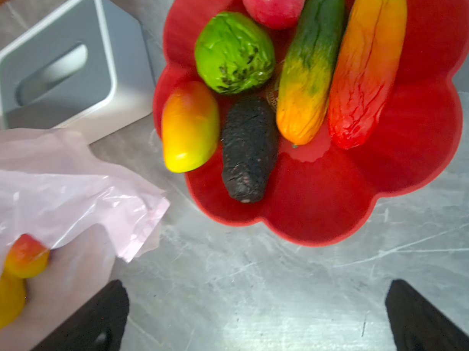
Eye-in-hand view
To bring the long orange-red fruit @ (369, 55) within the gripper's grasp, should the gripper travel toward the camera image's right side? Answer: Yes.
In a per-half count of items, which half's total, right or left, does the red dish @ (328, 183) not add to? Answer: Left.
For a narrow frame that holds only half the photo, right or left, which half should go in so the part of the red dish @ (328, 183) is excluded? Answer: Left.
